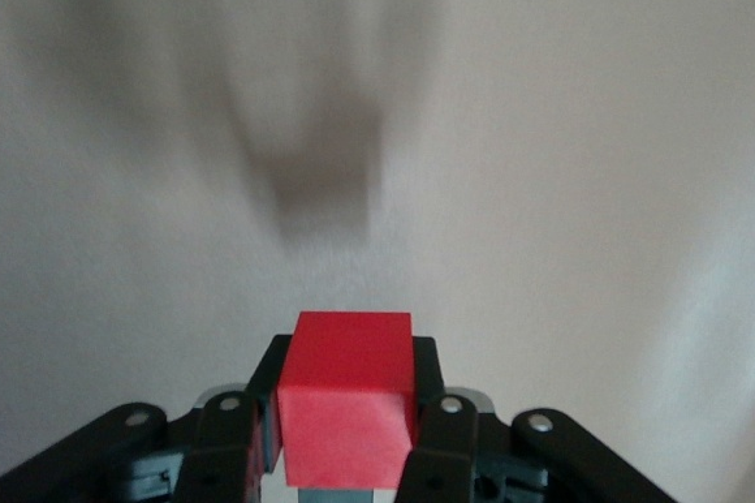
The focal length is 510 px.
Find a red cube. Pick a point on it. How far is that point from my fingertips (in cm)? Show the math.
Where the fingertips would meet: pixel (353, 386), depth ≈ 16.4 cm
Red cube: pixel (348, 400), depth ≈ 12.4 cm
Ahead = object depth − fingertip depth = 12.4 − 16.4 = -4.0 cm
Right of the fingertips ≈ 0.1 cm
Down from the fingertips ≈ -1.2 cm
Total distance = √(ahead² + right² + down²) = √((-4.0)² + 0.1² + (-1.2)²) = 4.2 cm
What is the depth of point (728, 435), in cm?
30.4
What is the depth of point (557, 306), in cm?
24.2
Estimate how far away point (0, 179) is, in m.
0.17
